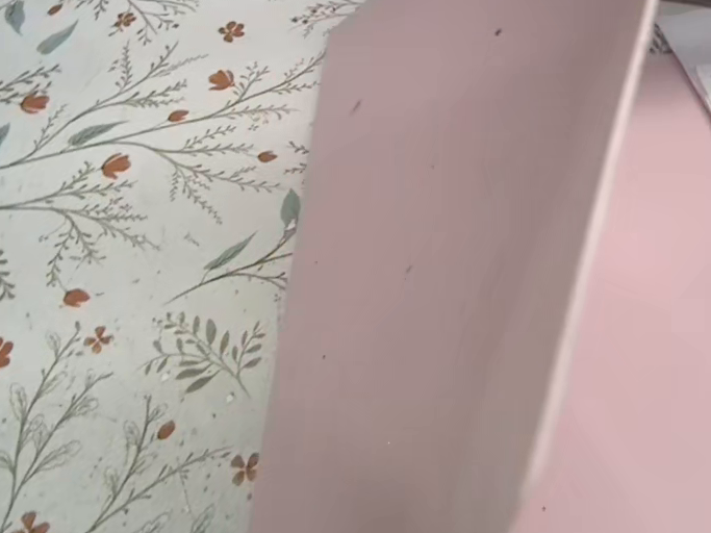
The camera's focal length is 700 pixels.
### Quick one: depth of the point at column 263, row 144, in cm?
Around 38.3 centimetres

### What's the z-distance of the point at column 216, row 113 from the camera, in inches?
Around 15.7 inches

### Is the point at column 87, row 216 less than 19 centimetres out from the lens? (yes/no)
No

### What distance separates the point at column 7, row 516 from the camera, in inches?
Around 11.9 inches

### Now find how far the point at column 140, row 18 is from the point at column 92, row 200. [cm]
Around 13.4 centimetres

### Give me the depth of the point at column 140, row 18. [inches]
Around 17.7 inches

